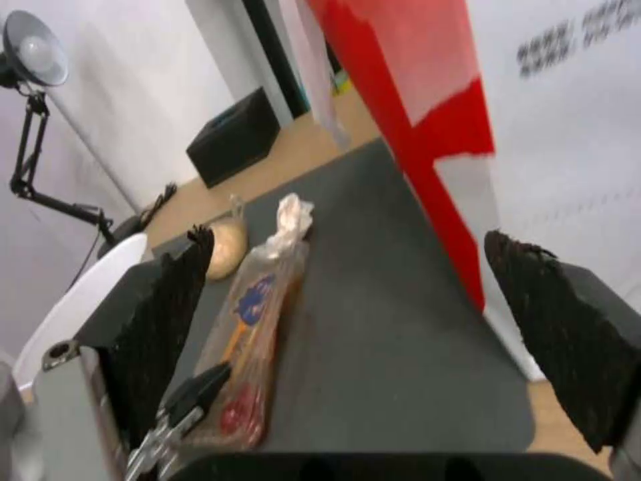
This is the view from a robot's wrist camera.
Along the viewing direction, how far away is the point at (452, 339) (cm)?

The depth is 26.5 centimetres.

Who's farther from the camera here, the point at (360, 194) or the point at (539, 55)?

Farther: the point at (360, 194)

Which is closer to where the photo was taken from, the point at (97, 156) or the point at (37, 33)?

The point at (37, 33) is in front.

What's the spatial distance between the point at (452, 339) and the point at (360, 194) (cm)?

22.5 centimetres

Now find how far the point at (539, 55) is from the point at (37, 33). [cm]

Just about 99.3 centimetres.

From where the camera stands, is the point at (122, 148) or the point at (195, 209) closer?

The point at (195, 209) is nearer the lens.

